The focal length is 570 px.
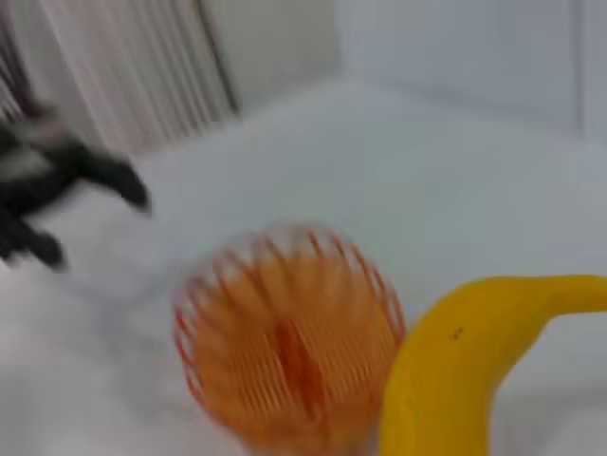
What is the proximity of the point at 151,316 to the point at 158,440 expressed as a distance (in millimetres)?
113

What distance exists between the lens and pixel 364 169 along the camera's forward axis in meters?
0.52

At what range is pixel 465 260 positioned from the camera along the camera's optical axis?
0.37 m

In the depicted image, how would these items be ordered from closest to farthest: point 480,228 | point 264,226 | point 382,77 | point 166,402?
point 166,402, point 480,228, point 264,226, point 382,77

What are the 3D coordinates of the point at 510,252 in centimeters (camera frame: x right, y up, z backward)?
(12.8, -1.5, -36.8)

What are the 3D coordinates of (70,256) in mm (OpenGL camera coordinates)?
(-215, -25, -521)

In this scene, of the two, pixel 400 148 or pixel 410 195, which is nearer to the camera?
pixel 410 195

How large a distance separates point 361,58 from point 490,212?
416 mm

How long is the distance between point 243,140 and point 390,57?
216 mm

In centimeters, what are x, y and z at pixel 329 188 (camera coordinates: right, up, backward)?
(1.8, 3.6, -50.5)

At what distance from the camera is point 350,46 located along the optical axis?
79.4cm

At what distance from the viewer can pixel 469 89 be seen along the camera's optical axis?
23.14 inches

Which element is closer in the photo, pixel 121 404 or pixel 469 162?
pixel 121 404

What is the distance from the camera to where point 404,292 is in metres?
0.36

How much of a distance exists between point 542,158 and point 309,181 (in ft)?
0.65

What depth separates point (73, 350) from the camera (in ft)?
1.32

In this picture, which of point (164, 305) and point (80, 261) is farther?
point (80, 261)

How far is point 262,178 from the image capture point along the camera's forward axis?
1.835 feet

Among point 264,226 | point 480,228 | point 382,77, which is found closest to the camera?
point 480,228

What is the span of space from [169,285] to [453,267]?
8.34 inches

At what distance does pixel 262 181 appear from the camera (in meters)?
0.55

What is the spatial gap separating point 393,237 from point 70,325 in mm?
246

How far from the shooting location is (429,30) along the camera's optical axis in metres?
0.63
